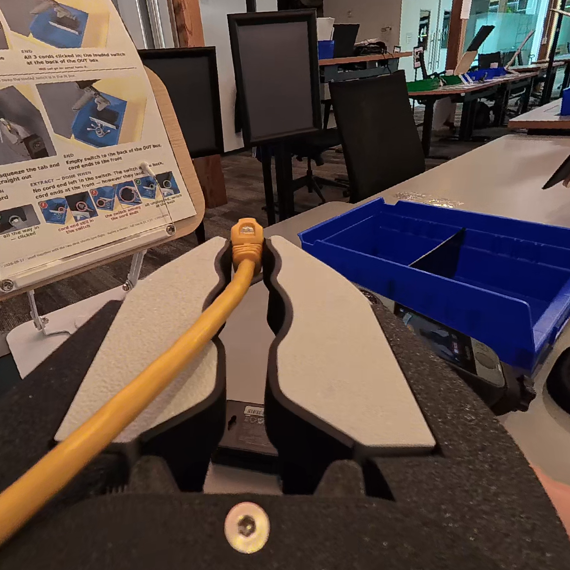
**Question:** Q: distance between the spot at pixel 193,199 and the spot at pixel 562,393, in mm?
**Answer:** 463mm.

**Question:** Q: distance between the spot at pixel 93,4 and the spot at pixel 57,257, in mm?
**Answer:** 332mm.

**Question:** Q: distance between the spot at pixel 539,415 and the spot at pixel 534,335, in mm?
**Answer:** 74mm.

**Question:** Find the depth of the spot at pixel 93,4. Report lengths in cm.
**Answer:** 44.0cm.

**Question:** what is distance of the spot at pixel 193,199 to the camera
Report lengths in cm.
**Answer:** 51.0cm.

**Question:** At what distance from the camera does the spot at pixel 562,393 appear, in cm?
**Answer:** 38.5cm.

